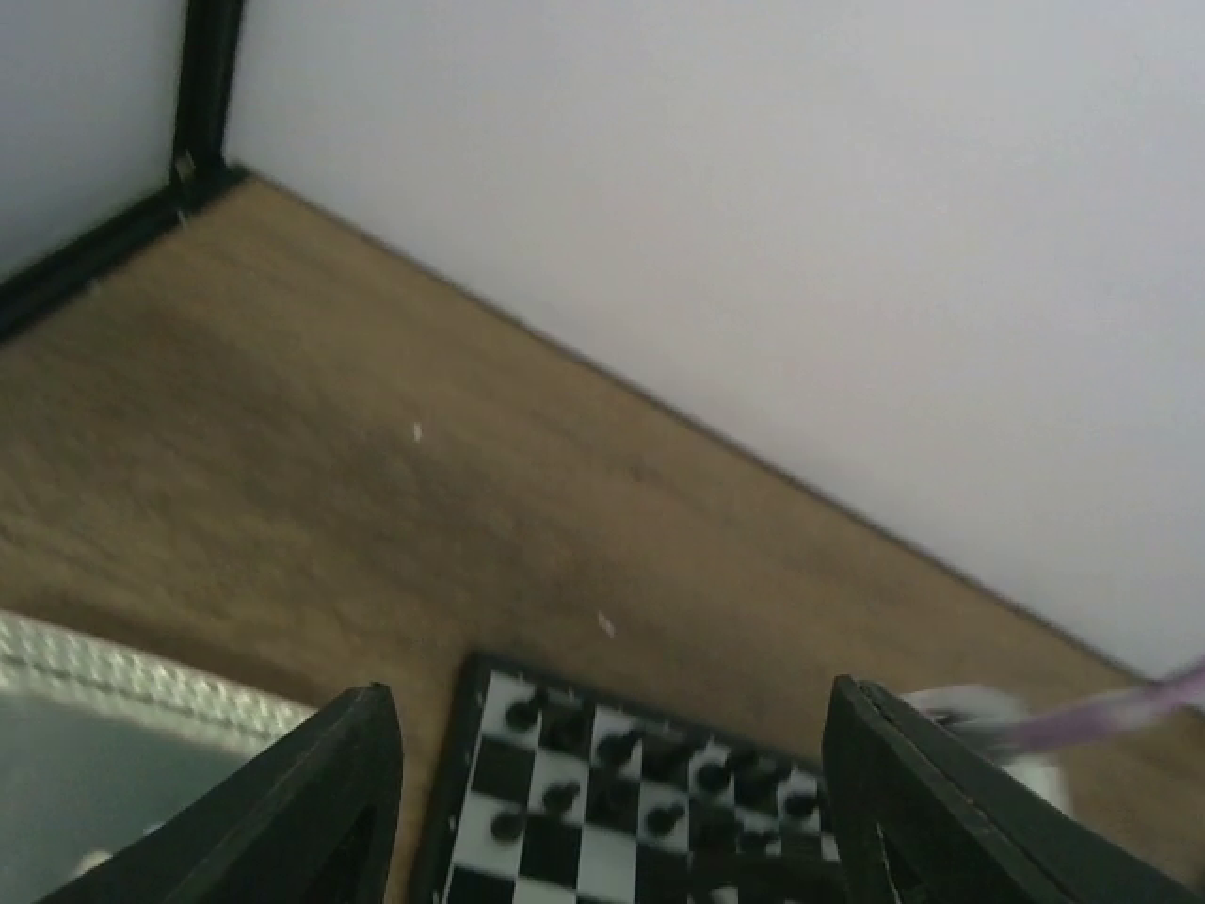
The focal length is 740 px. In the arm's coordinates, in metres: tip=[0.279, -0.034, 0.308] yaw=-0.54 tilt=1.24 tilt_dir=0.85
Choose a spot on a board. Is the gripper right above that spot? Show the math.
Board: at (595, 852)
Where the gripper would land: below the image
Gap right in the image: about 0.139 m
Gap up in the image: about 0.072 m
Image right, in the arm's axes = (cos(yaw), sin(yaw)) = (cos(-0.54), sin(-0.54)) = (0.858, -0.514)
Image up, in the arm's axes = (-sin(yaw), cos(yaw)) = (0.514, 0.858)
Move = gap right * image right + gap up * image up = 0.139 * (0.858, -0.514) + 0.072 * (0.514, 0.858) = (0.156, -0.010) m
Target = tip + move = (0.279, -0.034) + (0.156, -0.010) = (0.435, -0.044) m
Length of the move = sqrt(0.156^2 + (-0.010)^2) = 0.156 m
Lined up (within 0.02 m)? 0.156 >= 0.02, so no
